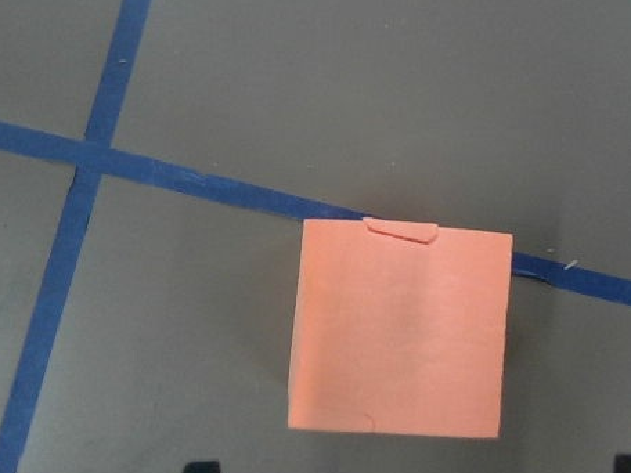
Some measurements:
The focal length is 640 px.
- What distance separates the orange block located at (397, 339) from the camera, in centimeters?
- 18.5 cm
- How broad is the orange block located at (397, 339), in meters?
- 0.061 m
